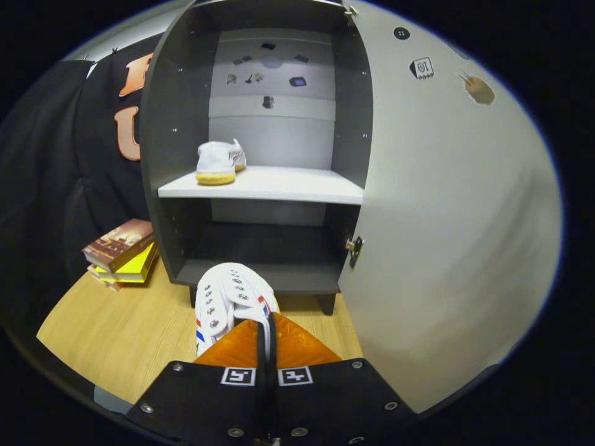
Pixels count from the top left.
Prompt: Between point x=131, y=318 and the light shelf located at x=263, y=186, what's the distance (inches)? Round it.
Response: approx. 20 in

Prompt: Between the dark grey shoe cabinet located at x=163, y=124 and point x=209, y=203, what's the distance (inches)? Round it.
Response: approx. 14 in

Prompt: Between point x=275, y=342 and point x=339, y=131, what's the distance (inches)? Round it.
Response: approx. 21 in

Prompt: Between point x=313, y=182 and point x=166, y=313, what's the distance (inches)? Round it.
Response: approx. 20 in

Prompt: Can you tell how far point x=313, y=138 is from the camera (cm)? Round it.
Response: approx. 53 cm

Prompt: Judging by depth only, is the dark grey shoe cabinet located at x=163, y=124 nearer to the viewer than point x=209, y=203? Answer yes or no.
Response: yes

